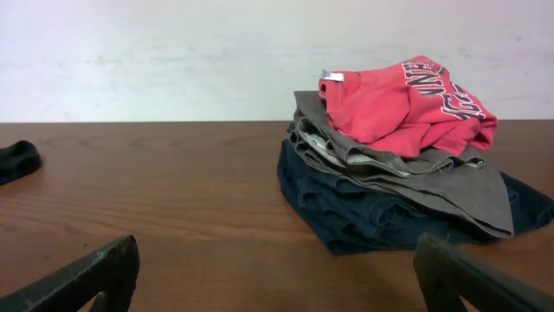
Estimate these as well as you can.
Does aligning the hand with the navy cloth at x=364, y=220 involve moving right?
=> yes
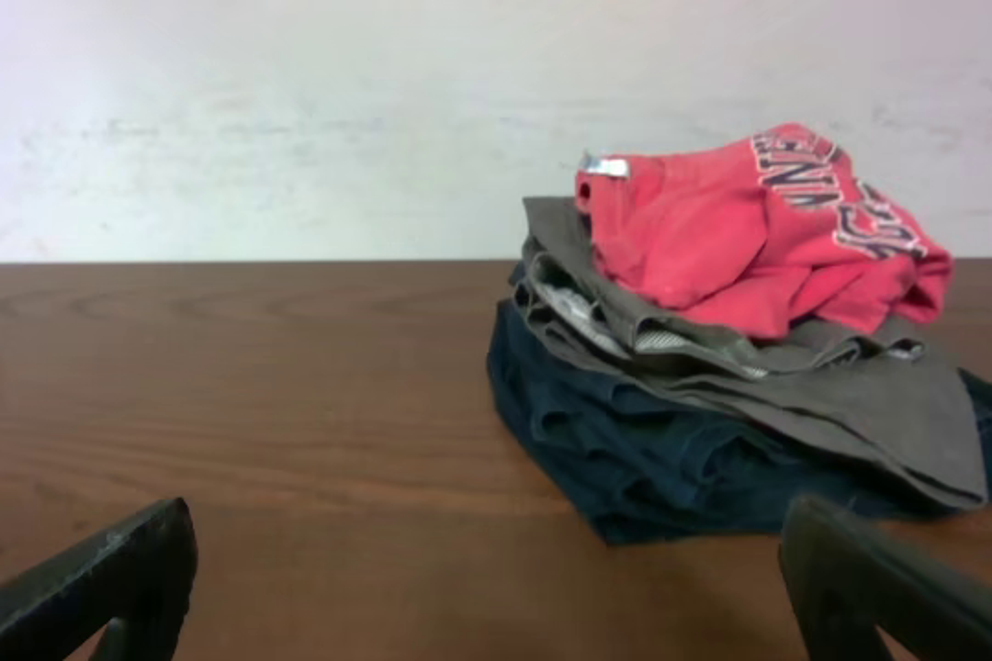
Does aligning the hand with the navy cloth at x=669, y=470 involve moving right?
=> yes
